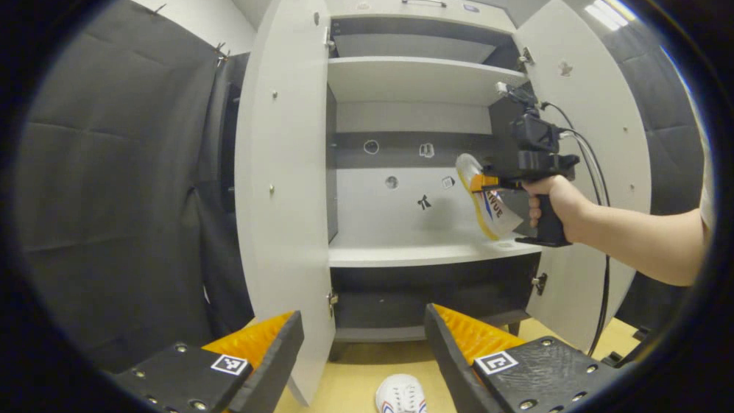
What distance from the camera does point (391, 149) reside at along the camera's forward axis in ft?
2.030

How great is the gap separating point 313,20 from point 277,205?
13.48 inches

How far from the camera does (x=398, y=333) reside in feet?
1.384

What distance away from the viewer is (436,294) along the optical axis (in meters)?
0.580

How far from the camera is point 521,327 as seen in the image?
1.551 ft

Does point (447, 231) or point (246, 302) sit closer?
point (447, 231)

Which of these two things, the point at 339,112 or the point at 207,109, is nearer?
the point at 339,112

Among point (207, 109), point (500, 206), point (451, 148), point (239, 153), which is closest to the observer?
point (239, 153)

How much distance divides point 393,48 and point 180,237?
1.153m

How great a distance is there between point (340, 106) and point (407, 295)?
2.055 ft

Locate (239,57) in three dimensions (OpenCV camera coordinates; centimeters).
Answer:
(-70.1, -91.4, 89.4)

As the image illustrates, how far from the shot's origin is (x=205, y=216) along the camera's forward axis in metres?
0.892

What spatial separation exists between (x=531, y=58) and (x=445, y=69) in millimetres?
230

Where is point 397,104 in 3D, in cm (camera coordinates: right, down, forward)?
(8.6, -32.2, 59.8)

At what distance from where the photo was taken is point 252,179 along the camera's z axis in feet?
0.542

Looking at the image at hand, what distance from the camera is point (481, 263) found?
630 millimetres

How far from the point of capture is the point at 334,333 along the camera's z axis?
0.424 meters

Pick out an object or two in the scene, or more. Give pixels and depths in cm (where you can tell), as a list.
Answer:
- open shoe cabinet (408, 148): 61.5 cm
- light wooden floor (349, 398)
